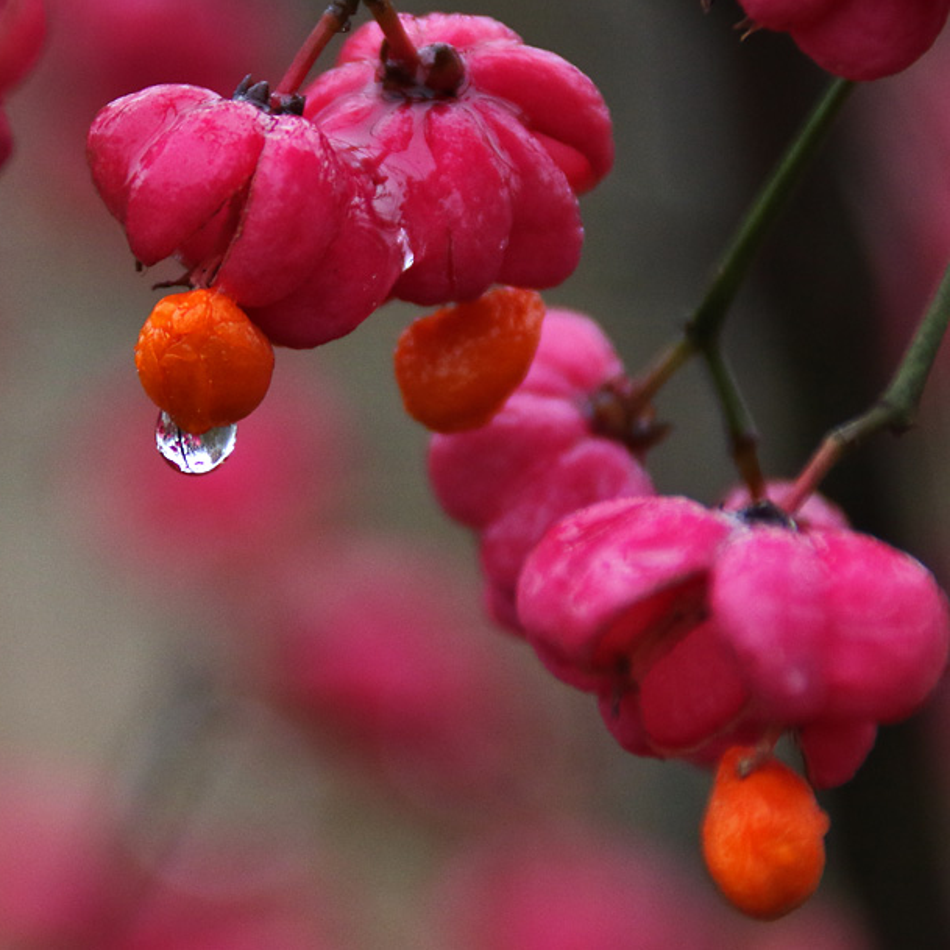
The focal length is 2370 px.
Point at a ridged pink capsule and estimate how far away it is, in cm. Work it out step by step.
Position in the image: (535, 457)
Edges: (485, 604), (598, 329)
Apparent size = sqrt((598 - 485)^2 + (604 - 329)^2) = 297 px
True size: about 1.2 cm
Distance from the camera = focal length * true size / apparent size = 2370 * 1.2 / 297 = 9.6 cm
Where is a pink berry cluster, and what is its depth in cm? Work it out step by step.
Position in the image: (361, 178)
Edges: (108, 206), (609, 150)
Apparent size = sqrt((609 - 108)^2 + (206 - 150)^2) = 504 px
True size: about 1.7 cm
Distance from the camera = focal length * true size / apparent size = 2370 * 1.7 / 504 = 8.0 cm
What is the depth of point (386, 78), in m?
0.084
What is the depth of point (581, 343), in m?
0.102
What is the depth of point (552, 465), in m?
0.096
